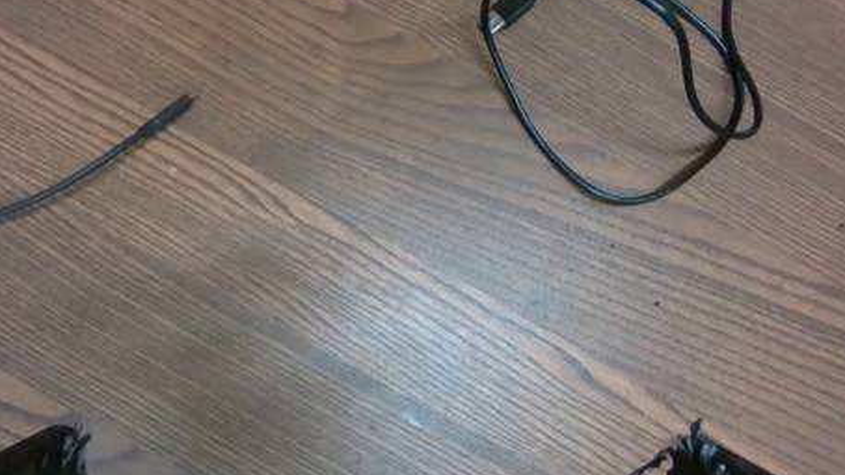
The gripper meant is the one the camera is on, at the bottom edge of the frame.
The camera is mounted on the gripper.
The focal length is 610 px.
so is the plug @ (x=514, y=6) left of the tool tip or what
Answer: no
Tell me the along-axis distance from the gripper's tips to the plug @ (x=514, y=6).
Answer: 345 millimetres
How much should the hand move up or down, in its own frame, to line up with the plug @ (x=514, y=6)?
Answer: 44 millimetres up
